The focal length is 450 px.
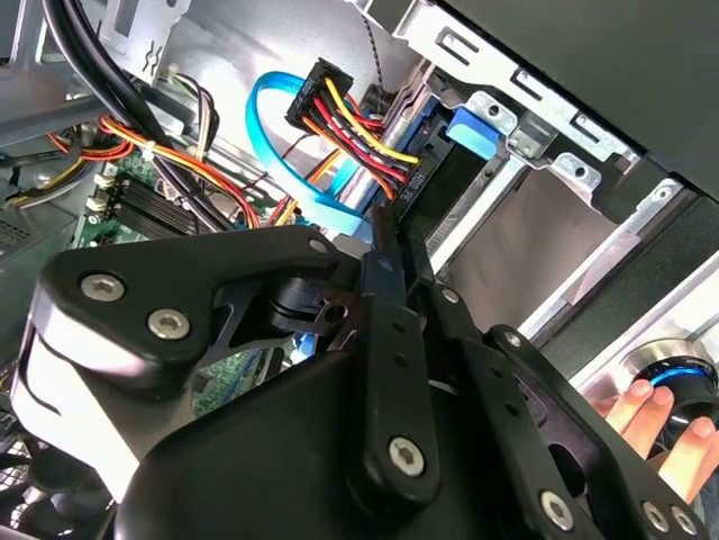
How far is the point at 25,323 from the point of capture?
345 millimetres

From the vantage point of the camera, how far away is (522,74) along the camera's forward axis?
12.3 cm

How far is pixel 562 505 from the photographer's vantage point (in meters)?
0.068

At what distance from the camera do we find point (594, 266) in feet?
0.493

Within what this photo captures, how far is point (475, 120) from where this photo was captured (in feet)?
0.466

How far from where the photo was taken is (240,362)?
0.385 m

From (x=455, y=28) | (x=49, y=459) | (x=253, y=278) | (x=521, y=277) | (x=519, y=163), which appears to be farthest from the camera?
(x=49, y=459)

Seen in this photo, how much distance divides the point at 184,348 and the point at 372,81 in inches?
9.95

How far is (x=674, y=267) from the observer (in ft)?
0.463

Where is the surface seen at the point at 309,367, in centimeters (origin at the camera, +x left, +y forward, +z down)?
(0.9, 8.3, 1.9)

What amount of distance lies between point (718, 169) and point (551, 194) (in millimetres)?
110

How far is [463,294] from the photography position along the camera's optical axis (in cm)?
28.6

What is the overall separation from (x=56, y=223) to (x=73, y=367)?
31.6 centimetres

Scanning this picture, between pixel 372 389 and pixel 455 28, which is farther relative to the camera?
pixel 455 28

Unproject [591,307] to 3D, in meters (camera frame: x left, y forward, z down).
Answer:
(-0.080, 0.151, 0.014)

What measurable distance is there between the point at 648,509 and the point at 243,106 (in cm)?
29.6

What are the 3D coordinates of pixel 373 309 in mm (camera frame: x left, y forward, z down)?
(-3, 95, 9)

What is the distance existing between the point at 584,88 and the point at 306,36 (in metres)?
0.203

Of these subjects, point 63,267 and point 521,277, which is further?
point 521,277

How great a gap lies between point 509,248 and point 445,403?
0.604 feet

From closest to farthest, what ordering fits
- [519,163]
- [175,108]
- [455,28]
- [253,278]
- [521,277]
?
[253,278] < [455,28] < [519,163] < [521,277] < [175,108]

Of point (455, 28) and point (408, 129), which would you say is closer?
point (455, 28)

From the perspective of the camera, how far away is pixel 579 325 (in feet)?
0.508
